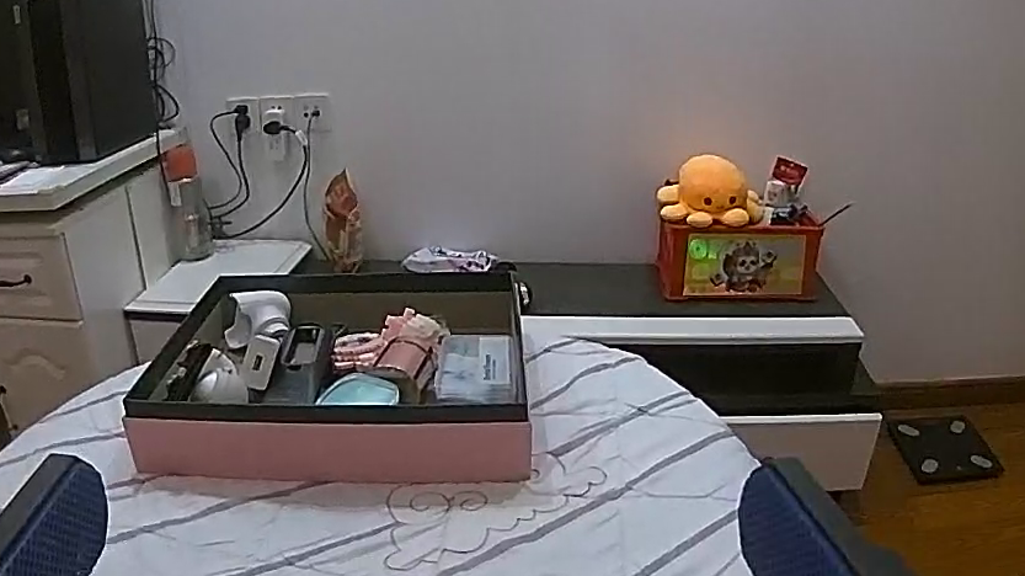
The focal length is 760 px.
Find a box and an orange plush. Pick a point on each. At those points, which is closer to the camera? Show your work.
Box: pixel (434, 442), depth ~ 48.1 cm
Orange plush: pixel (709, 192), depth ~ 139.8 cm
Depths: 48.1 < 139.8
Answer: box
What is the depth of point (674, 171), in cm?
159.8
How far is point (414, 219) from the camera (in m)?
1.736
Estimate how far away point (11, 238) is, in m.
1.304
